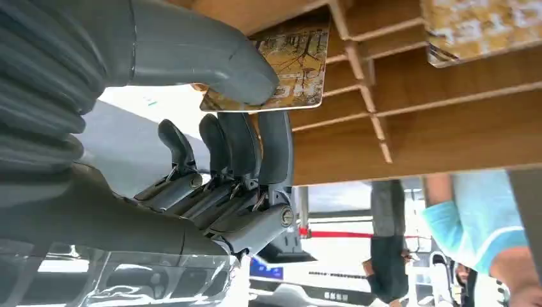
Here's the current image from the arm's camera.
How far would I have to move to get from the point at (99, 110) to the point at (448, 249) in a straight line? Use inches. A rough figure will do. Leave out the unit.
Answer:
87
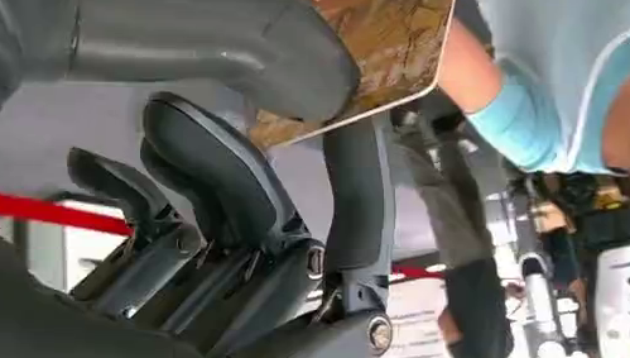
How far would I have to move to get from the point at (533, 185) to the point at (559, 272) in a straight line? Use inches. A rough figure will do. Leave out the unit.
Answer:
11
